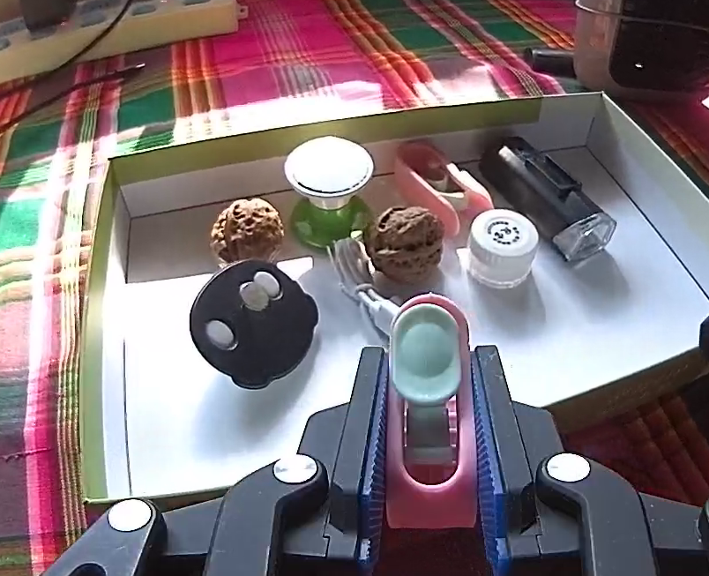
The depth of the spot at pixel (279, 121) is 28 centimetres.
The camera sees the spot at pixel (5, 532) at a depth of 14 centimetres.
The spot at pixel (473, 482) sits 10 centimetres from the camera.
The distance from the camera to the spot at pixel (442, 533) is 15 centimetres.
In terms of distance to the camera, between the spot at pixel (414, 393) and the spot at pixel (328, 45) the larger belongs to the spot at pixel (328, 45).
Along the camera's viewing axis, the spot at pixel (691, 196) is 20 centimetres out.
